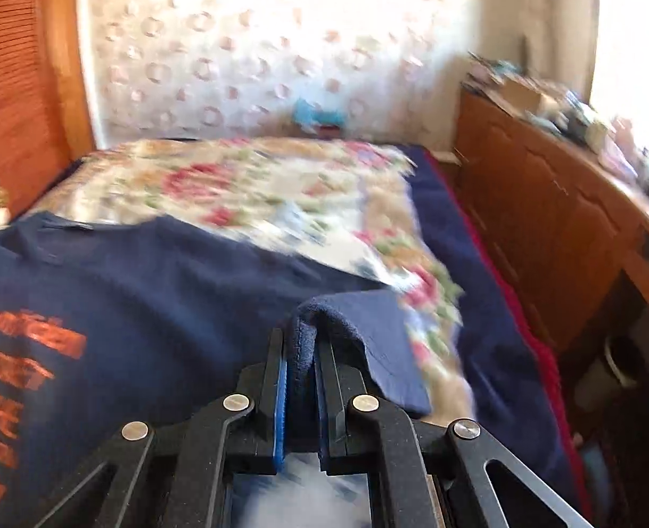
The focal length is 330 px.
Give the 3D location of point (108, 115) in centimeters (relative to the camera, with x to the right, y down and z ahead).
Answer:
(-144.2, -100.5, 172.7)

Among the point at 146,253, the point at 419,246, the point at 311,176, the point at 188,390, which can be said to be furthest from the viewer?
the point at 311,176

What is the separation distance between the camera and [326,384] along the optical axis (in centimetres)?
9.0

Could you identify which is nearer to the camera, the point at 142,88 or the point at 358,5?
the point at 358,5

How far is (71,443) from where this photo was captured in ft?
0.465

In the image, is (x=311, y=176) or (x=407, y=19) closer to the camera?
(x=311, y=176)

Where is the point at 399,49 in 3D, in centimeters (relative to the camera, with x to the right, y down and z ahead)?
(44.2, -120.0, 155.8)

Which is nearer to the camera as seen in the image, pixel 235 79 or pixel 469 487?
pixel 469 487

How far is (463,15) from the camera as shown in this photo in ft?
4.584

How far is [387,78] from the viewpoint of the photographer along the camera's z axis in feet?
5.496

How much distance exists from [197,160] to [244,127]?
2.984ft

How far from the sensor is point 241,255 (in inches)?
11.28

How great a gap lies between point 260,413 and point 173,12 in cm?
213.2

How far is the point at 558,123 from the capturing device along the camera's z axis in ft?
3.522

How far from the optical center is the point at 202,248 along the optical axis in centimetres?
29.1

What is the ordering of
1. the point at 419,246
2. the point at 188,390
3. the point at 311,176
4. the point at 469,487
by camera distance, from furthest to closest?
the point at 311,176
the point at 419,246
the point at 188,390
the point at 469,487

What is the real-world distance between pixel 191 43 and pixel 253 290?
1928 mm

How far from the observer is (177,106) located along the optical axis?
1.751 metres

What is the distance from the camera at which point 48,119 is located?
34.19 inches

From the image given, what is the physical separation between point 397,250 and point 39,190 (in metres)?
1.285

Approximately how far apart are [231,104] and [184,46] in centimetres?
48.3

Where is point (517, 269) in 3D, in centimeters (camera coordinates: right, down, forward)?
(84.2, 2.7, 127.5)

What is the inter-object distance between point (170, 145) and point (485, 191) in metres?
1.499
